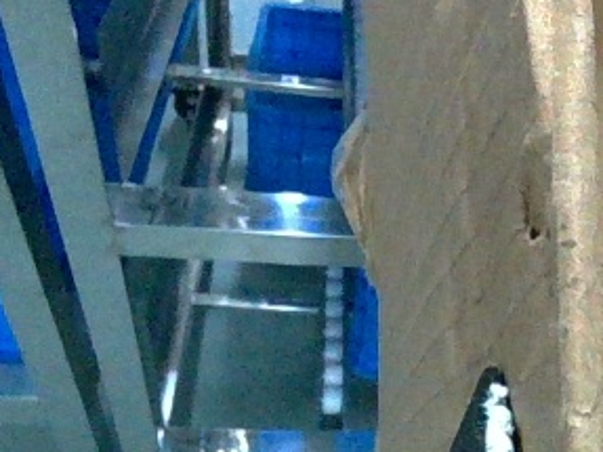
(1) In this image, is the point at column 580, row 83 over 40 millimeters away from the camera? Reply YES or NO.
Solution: YES.
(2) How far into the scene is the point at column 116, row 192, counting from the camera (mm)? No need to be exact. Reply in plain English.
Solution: It's 643 millimeters away.
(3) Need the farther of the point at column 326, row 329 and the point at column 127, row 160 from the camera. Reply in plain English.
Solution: That's the point at column 326, row 329.
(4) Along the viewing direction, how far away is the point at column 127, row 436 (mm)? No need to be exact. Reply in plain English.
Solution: I'd say 900 millimeters.
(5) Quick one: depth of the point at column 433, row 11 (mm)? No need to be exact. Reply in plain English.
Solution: Approximately 133 millimeters.
